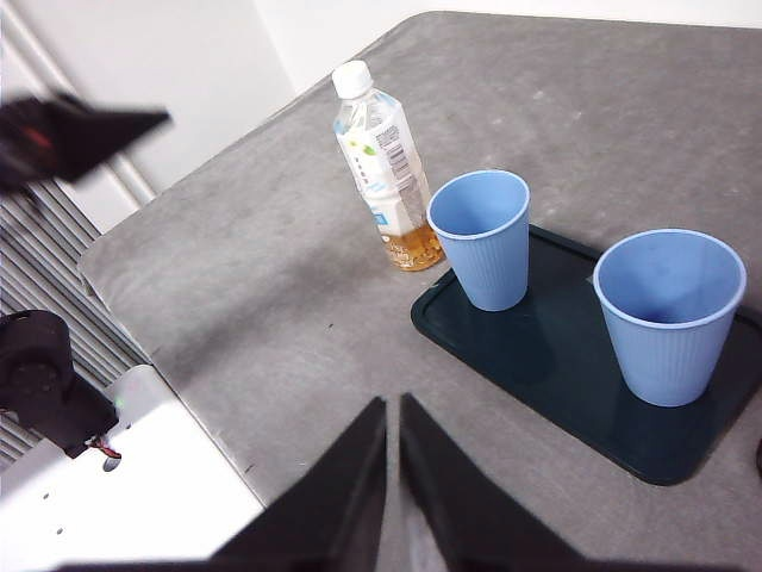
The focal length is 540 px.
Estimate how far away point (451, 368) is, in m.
0.46
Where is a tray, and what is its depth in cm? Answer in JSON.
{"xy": [545, 350], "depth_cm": 44.1}
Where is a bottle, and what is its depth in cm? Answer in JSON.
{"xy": [372, 130], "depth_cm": 45.0}
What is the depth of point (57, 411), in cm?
49.4
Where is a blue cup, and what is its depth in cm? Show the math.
Pixel: (670, 285)
Opposite edges: (628, 385), (689, 230)
Size in pixels = sqrt((689 - 628)**2 + (385 - 230)**2) = 167 px
Physical size ~ 11.4 cm
Depth = focal length * physical size / size in pixels = 540 * 11.4 / 167 = 36.9 cm
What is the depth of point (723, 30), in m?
0.67
